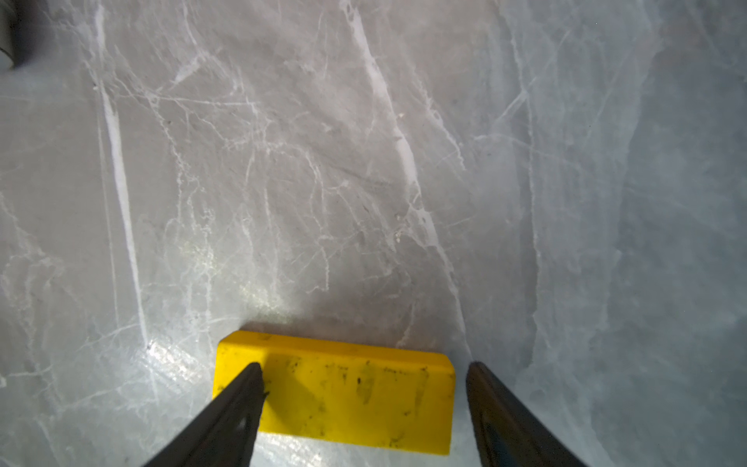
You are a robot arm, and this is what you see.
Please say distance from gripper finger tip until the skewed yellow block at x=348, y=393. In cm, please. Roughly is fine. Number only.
1
